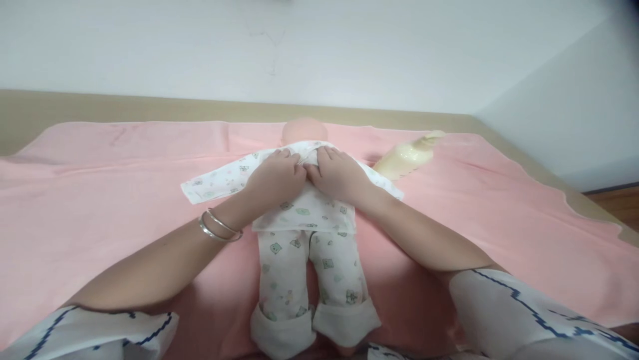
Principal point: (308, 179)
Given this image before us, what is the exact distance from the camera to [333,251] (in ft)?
0.792

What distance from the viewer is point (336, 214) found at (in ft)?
0.866

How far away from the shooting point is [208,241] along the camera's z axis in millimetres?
193

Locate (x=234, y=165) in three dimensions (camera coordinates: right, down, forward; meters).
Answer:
(-0.149, -0.038, 0.320)

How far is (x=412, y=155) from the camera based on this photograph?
296 millimetres

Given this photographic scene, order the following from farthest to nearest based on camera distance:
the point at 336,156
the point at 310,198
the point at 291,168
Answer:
the point at 336,156 → the point at 310,198 → the point at 291,168

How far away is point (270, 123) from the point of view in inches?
18.07

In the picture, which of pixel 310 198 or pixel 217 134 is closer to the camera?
pixel 310 198

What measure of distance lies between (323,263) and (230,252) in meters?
0.153

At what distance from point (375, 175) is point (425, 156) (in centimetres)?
9.8

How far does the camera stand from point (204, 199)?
0.312 metres

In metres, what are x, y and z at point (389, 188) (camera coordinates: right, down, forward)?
(0.172, 0.026, 0.342)

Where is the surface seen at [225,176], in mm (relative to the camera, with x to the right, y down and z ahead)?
(-163, -8, 312)

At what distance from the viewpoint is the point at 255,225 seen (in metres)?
0.263

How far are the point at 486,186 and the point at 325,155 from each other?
47.2cm

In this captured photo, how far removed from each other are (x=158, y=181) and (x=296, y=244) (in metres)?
0.335

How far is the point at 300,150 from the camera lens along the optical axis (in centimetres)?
30.3

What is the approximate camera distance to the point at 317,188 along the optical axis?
25.8cm

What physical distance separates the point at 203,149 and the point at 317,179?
1.055 ft

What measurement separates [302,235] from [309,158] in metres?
0.175

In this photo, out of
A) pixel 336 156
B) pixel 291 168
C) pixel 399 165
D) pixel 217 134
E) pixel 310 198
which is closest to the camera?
pixel 291 168

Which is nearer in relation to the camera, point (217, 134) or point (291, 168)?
point (291, 168)

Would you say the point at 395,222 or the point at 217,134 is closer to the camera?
the point at 395,222
